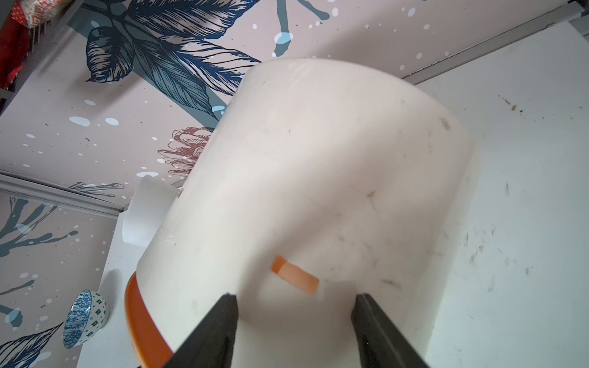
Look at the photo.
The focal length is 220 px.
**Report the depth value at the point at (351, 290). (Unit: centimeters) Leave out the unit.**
9.9

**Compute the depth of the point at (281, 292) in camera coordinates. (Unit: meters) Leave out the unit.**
0.098

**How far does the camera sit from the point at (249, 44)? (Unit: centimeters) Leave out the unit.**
35.8

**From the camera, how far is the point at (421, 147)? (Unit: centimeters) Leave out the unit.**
11.3

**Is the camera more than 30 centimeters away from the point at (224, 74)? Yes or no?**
yes

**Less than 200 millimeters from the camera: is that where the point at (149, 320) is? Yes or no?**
yes

